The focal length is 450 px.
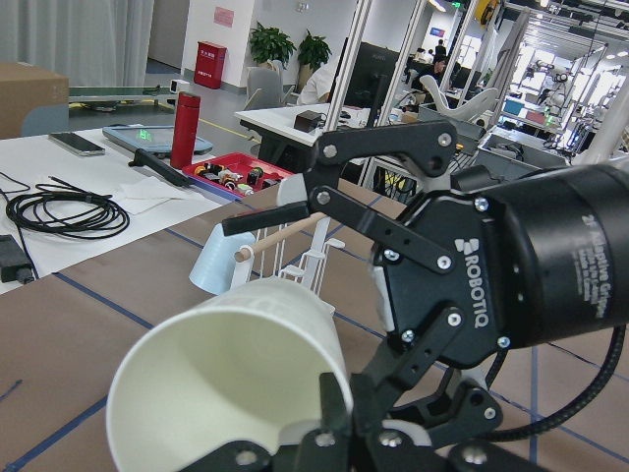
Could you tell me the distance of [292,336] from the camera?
0.694 feet

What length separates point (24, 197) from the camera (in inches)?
38.23

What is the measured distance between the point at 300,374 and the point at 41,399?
418 millimetres

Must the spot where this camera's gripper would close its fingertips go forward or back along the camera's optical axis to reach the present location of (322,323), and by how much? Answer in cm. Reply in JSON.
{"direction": "forward", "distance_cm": 2.1}

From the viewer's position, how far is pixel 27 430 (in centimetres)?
45.4

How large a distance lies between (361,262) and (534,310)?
2.602 feet

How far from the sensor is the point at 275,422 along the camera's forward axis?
0.665ft

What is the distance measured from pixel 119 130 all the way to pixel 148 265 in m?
0.866

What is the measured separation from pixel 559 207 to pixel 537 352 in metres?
0.762

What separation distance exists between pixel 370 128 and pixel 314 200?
0.126ft

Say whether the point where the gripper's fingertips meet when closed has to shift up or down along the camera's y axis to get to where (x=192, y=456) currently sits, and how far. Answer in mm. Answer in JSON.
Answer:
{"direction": "down", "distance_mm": 31}

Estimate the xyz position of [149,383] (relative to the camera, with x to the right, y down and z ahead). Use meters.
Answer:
(-0.066, 0.058, 0.178)

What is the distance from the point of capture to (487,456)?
104 millimetres

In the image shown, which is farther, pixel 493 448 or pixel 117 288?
pixel 117 288

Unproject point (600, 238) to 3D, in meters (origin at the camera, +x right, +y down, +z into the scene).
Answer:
(0.114, 0.001, 0.184)

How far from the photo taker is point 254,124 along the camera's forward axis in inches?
85.31

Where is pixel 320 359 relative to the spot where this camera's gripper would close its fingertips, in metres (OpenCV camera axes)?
(-0.011, -0.002, 0.046)

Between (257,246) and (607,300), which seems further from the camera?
(257,246)

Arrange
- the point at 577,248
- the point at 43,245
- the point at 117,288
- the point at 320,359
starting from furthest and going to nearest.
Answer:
the point at 43,245 → the point at 117,288 → the point at 320,359 → the point at 577,248

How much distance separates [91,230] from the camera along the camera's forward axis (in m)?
0.951

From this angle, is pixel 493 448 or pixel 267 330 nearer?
pixel 493 448

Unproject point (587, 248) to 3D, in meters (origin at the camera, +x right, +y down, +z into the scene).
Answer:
(0.109, 0.005, 0.183)

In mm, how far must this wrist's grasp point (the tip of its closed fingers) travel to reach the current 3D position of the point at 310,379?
50

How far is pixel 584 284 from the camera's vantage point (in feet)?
0.604

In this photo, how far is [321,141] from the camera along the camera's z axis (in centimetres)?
18.9

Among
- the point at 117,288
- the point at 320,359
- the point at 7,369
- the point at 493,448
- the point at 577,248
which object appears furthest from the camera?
the point at 117,288

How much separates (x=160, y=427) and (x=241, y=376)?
43 mm
